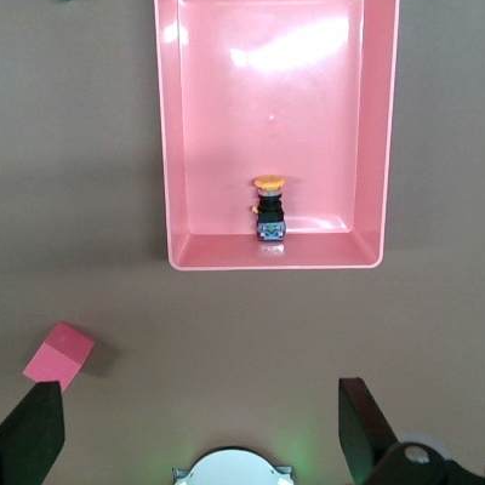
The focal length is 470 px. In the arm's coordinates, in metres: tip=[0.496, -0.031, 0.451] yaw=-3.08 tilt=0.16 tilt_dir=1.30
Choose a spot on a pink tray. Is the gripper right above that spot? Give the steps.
Pink tray: at (164, 104)
Spot straight below the gripper: (237, 169)
Error right in the image ≈ -0.071 m
Error up in the image ≈ 0.086 m
Image right, in the arm's axes = (cos(yaw), sin(yaw)) = (cos(-3.08), sin(-3.08)) = (-0.998, -0.062)
Image up, in the arm's axes = (-sin(yaw), cos(yaw)) = (0.062, -0.998)
Move = error right × image right + error up × image up = -0.071 × (-0.998, -0.062) + 0.086 × (0.062, -0.998) = (0.076, -0.081) m
New position = tip + move = (0.496, -0.031) + (0.076, -0.081) = (0.572, -0.112) m
Length of the move = √(0.076² + (-0.081)²) = 0.111 m
Lined up (within 0.02 m)? 0.111 ≥ 0.02, so no
